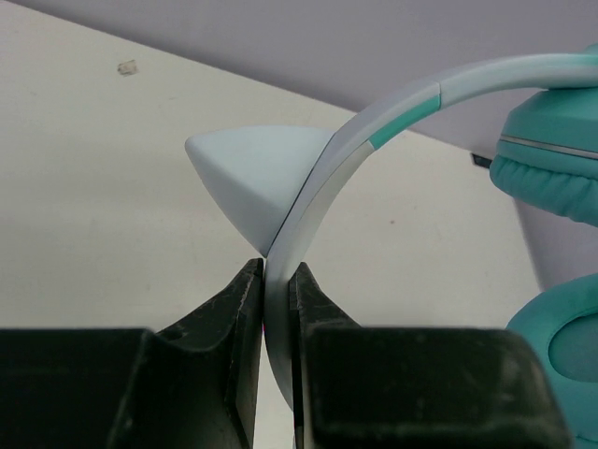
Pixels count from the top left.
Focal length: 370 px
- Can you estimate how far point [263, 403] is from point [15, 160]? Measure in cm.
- 39.2 cm
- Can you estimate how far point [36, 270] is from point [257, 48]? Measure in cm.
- 42.9 cm
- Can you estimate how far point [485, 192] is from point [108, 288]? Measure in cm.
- 75.7 cm
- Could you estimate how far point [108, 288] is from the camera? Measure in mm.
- 398 mm
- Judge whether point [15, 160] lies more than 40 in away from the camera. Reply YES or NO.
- NO
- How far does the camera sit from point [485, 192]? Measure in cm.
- 80.0 cm
